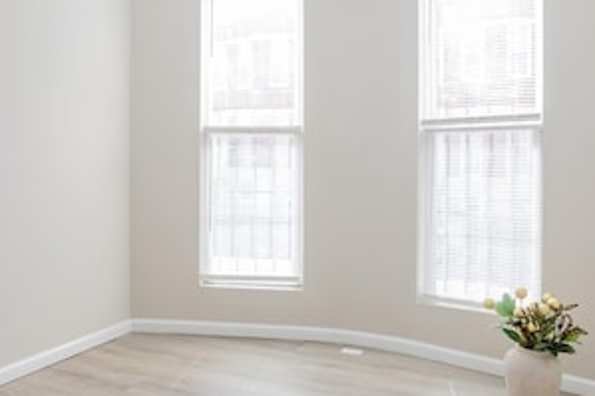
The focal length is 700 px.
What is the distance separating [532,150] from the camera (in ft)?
12.8

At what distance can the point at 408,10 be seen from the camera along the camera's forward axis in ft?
14.0

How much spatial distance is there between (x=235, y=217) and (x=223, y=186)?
0.23 metres

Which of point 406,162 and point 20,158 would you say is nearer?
point 20,158

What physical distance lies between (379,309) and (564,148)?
1.46 meters

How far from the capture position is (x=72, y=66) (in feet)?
13.2

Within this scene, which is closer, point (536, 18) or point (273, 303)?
point (536, 18)

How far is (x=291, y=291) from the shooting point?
4.66 m

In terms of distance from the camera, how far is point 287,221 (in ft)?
15.3

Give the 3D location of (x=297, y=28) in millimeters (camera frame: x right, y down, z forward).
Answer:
(-9, -1119, 4573)

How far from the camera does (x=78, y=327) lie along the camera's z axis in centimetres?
416

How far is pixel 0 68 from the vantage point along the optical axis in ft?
11.3

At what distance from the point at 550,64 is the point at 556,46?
9cm

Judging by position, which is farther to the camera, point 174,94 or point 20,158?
point 174,94

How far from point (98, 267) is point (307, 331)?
4.65 feet

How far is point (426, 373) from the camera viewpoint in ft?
13.1

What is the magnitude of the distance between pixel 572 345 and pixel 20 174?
2.92 meters

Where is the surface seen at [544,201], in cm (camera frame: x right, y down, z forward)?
(127, 1, 384)

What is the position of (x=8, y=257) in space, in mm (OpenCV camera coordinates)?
(-1534, 318, 3553)

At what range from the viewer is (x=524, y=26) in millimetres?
3901

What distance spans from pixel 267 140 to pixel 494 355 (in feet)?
6.16
